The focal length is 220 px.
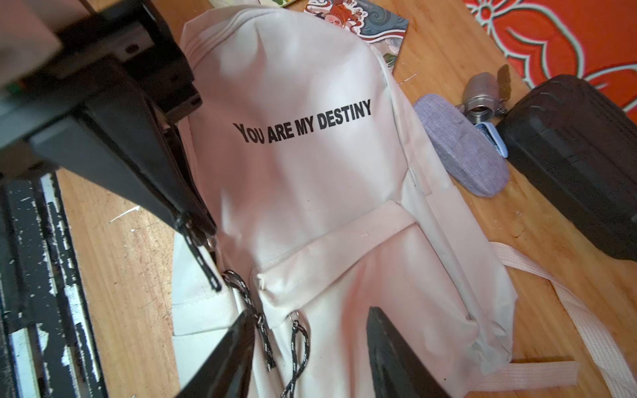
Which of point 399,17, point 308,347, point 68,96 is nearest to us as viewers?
point 68,96

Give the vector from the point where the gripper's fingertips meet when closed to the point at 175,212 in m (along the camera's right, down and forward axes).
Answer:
(-0.070, -0.041, 0.023)

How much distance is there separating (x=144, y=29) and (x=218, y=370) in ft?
0.453

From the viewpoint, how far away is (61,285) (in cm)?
23.4

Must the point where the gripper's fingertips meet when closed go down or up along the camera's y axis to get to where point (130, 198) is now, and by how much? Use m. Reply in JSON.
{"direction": "up", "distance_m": 0.048}

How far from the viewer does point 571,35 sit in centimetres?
35.8

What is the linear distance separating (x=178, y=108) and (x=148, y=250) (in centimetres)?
18.0

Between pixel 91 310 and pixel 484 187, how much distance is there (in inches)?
18.83

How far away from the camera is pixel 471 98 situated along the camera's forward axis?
1.096 feet

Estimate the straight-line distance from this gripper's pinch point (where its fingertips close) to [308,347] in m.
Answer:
0.109

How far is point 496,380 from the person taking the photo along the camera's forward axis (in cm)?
26.2

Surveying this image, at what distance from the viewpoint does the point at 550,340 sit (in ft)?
0.928

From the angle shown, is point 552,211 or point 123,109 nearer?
point 123,109

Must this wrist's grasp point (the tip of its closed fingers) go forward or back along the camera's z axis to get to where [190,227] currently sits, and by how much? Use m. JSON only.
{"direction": "forward", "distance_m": 0.024}

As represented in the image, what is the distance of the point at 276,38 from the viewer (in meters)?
0.227

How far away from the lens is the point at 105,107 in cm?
9.6

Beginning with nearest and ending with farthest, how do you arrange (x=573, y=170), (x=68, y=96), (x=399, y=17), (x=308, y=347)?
(x=68, y=96) < (x=308, y=347) < (x=573, y=170) < (x=399, y=17)

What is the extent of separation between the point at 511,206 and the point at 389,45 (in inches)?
11.92

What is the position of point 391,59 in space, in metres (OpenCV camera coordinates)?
(0.134, -0.206, 0.368)

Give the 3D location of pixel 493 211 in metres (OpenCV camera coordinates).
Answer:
(0.265, 0.026, 0.322)

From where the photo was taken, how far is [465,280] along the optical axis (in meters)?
0.259

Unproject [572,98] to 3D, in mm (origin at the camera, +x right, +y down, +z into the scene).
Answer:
(361, -121, 308)

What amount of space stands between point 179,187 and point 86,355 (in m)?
0.241

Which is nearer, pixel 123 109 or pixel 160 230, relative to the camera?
pixel 123 109

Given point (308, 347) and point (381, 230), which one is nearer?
point (308, 347)

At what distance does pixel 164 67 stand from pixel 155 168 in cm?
5.4

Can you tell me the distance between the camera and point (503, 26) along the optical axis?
0.427 meters
